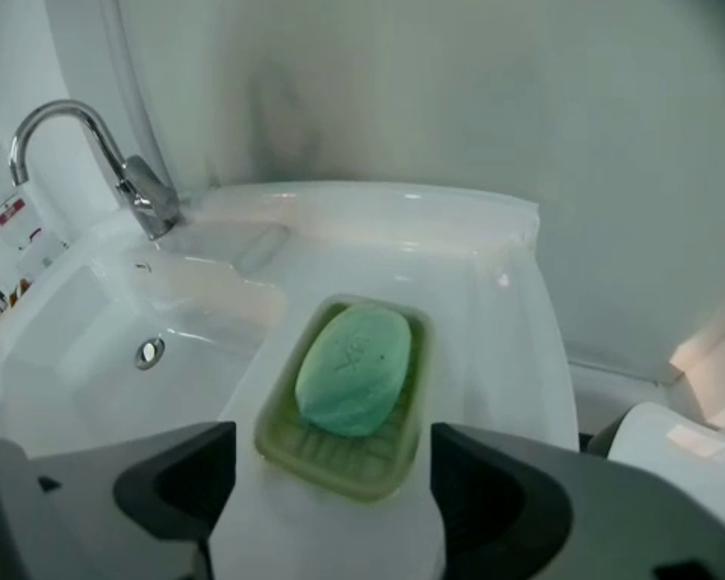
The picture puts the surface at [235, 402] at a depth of 13.3 centimeters.
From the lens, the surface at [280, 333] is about 17.4 centimeters away.
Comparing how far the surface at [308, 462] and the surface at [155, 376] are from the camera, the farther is the surface at [155, 376].
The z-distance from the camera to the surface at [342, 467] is 9.3 centimeters.
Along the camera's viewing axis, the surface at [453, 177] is 31.8 centimeters out.
